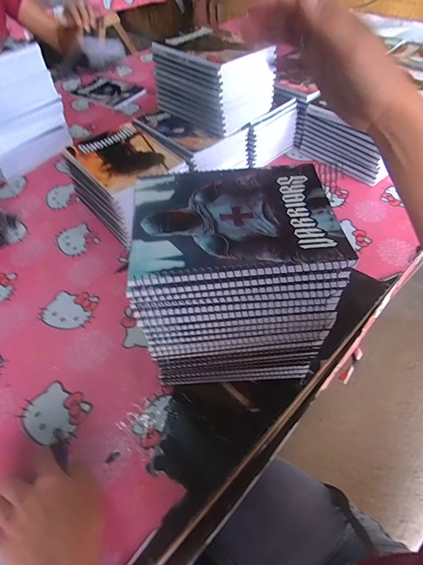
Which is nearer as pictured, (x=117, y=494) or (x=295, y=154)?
(x=117, y=494)

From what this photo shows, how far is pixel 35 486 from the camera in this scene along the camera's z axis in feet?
1.067

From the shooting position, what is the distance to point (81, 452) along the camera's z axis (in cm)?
40.9

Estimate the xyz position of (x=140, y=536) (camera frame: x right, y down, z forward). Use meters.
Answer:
(-0.076, 0.271, 0.353)

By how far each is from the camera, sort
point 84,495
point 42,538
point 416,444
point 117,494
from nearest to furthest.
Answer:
1. point 42,538
2. point 84,495
3. point 117,494
4. point 416,444

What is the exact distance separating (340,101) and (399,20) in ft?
5.489

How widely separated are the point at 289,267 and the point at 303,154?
62.5cm

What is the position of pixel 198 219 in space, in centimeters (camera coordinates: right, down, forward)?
(-1.2, -6.2, 32.4)

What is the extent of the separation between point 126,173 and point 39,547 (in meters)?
0.521

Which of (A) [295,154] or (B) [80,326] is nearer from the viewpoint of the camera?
(B) [80,326]

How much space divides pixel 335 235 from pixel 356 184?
51.2cm

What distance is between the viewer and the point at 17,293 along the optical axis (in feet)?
1.873

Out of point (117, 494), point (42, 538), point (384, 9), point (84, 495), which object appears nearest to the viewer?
point (42, 538)

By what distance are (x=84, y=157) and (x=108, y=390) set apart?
419 mm

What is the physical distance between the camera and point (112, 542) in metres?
0.350

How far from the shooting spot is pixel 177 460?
15.90 inches

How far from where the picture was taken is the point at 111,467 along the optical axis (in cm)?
39.8

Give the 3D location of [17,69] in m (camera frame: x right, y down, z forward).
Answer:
(-0.420, -0.460, 0.714)

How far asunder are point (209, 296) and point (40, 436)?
1.025 feet

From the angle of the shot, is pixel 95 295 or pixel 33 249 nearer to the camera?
pixel 95 295

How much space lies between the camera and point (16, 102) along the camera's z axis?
73.4 cm

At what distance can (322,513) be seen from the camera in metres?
0.502

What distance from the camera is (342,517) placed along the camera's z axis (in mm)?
480
